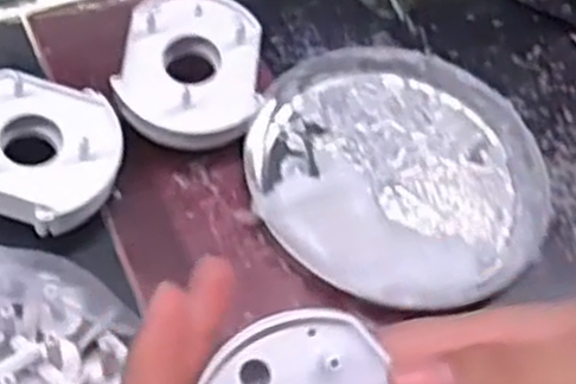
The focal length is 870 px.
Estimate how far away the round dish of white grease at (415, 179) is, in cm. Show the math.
Edge pixels: (244, 177), (548, 177)
Actual size ≈ 13.3 cm
Size in the image = 548 − 244 = 304 px
Distance from the camera = focal length × actual size / size in the image = 870 × 13.3 / 304 = 38.1 cm
